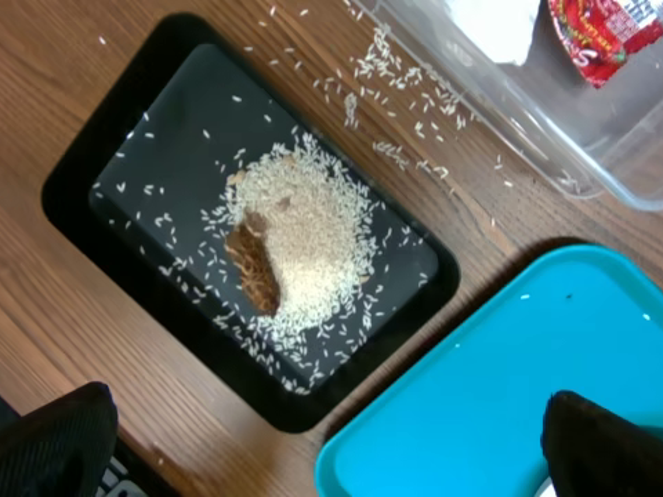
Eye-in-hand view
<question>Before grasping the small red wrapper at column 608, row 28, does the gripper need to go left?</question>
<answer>nope</answer>
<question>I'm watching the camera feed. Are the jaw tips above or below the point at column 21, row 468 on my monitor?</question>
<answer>The jaw tips appear above the point at column 21, row 468 in the picture.</answer>
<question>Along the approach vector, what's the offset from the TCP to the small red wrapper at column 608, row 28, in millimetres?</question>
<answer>239 mm in the pointing direction.</answer>
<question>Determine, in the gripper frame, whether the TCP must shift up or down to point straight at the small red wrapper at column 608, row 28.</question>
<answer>It's up in the gripper's frame.</answer>
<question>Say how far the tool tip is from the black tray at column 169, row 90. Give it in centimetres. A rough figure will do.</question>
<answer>31 cm away.</answer>
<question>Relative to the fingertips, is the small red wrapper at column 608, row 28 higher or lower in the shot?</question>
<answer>In the shot, the small red wrapper at column 608, row 28 appears higher than the fingertips.</answer>
